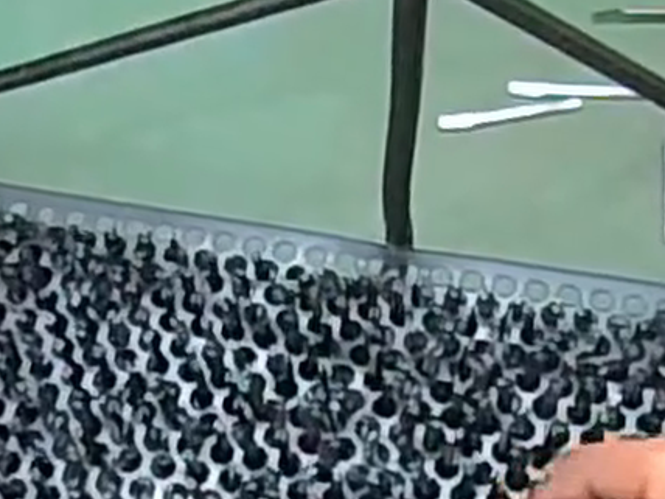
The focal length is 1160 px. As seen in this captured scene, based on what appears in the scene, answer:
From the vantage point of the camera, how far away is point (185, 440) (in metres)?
0.402

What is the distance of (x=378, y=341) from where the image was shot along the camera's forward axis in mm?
419

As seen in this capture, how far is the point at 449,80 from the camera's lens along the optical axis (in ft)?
1.781

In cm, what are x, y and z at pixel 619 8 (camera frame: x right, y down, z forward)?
(14.2, -12.0, 57.2)

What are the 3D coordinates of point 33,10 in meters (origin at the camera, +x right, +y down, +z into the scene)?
(-0.155, -0.124, 0.592)

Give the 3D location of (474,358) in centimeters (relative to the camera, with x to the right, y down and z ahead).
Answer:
(5.0, 3.7, 41.2)

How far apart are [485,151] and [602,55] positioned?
0.656ft

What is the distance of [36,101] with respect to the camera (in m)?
0.552

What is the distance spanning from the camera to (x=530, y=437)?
0.397 m

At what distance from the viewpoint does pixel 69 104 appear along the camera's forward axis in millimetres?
551

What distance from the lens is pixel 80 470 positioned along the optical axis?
39.8 centimetres

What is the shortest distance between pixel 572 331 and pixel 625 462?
77 millimetres

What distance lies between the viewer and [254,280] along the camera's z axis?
431mm

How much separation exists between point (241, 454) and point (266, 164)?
167 mm

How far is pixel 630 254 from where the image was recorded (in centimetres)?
50.9
